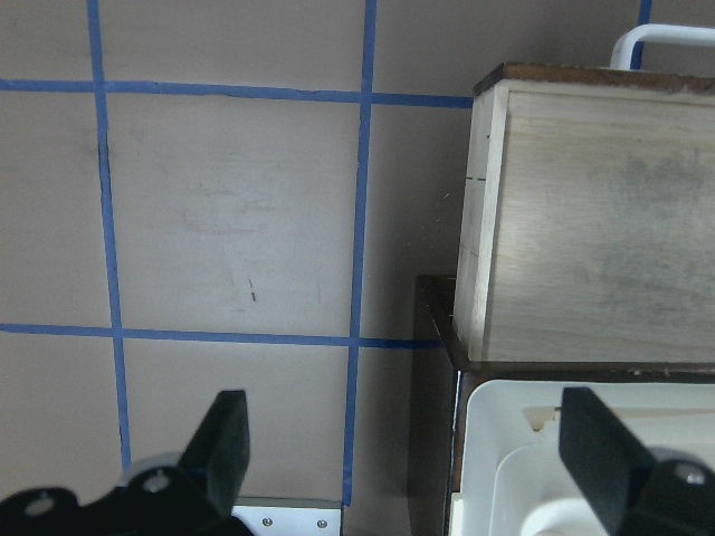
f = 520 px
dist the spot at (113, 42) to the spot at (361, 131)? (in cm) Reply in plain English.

Just about 25.0cm.

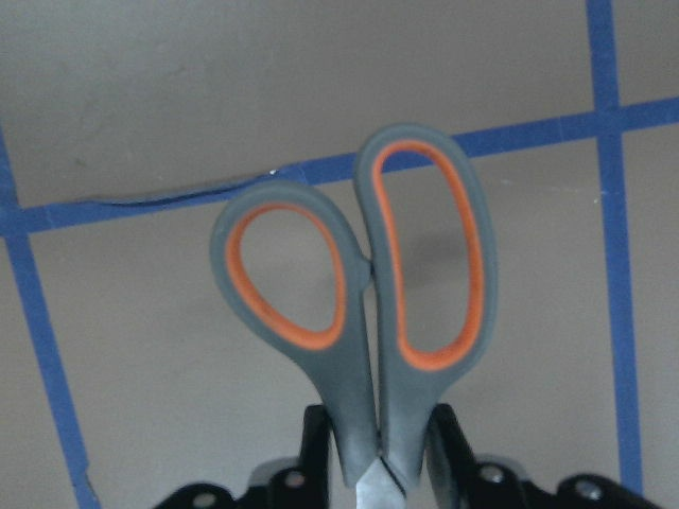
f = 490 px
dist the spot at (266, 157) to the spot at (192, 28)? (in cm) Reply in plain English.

Just about 5.6cm.

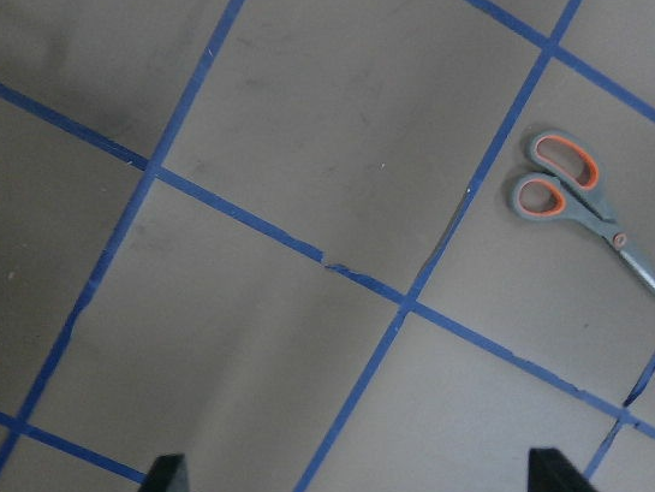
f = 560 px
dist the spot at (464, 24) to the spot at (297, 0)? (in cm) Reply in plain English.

Just about 13.6cm.

